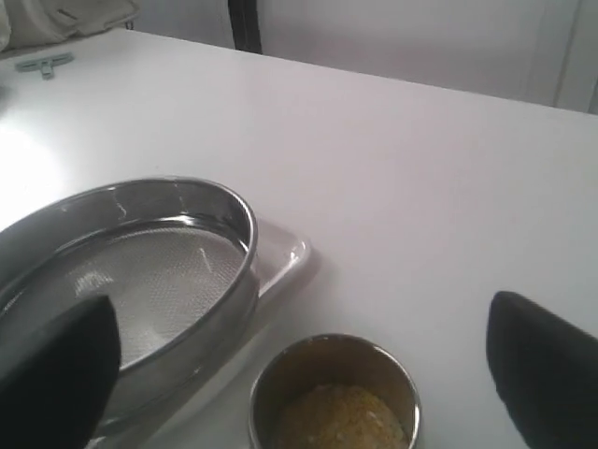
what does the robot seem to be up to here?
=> it looks like the gripper is about to pick up the small cup, maybe to tip what's in it into the sieve.
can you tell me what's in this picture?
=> a round metal sieve sits on a pale tray next to a small metal cup holding something golden brown, with two dark, blurry gripper fingers at the edges.
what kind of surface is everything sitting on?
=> it's a plain, smooth white tabletop.
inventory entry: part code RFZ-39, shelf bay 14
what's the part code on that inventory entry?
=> the part code is RFZ-39.
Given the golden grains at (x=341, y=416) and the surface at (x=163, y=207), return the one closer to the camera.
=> the golden grains at (x=341, y=416)
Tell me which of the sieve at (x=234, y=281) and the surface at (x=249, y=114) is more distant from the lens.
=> the surface at (x=249, y=114)
